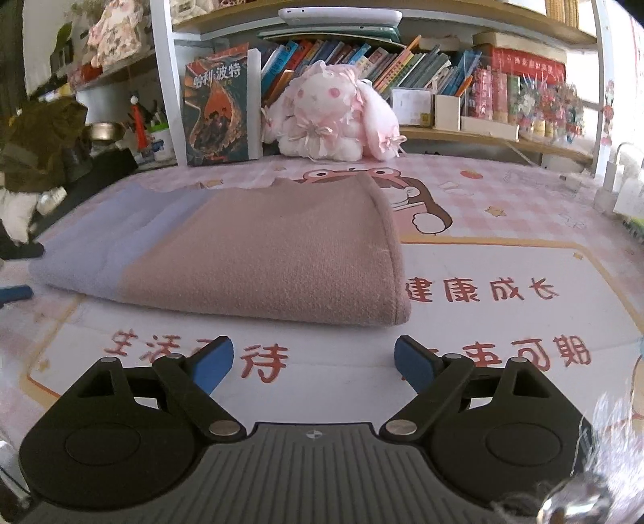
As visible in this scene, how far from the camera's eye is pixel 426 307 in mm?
185

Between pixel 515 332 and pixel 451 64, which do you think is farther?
pixel 451 64

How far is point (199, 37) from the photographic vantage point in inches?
20.65

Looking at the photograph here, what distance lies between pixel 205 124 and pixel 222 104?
0.184 ft

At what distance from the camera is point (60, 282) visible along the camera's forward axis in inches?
8.65

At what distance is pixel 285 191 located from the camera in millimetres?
292

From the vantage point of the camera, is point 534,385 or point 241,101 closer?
point 534,385

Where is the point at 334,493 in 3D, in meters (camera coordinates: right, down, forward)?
(0.004, 0.037, 0.039)

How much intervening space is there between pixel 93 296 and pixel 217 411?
9.54 inches

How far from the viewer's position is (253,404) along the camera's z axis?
0.139 metres

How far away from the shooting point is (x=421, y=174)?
397 millimetres

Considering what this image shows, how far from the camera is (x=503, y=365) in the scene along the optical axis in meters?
0.137

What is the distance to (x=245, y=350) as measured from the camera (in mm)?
170

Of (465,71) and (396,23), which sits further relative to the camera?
(465,71)

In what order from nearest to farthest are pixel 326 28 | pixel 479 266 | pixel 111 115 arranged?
1. pixel 479 266
2. pixel 326 28
3. pixel 111 115

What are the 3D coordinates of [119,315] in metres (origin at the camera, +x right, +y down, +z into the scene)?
(-0.153, 0.037, 0.202)

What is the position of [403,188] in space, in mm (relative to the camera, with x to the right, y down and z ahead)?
(115, -100, 356)

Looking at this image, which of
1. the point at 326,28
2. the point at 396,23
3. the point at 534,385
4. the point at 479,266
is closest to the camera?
the point at 534,385

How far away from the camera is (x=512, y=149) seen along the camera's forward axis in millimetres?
464

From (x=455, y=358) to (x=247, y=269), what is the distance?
13.2 cm

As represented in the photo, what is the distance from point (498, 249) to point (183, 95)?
0.626 meters

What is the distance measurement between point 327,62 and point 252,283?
54.2 centimetres

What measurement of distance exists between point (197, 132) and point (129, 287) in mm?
452
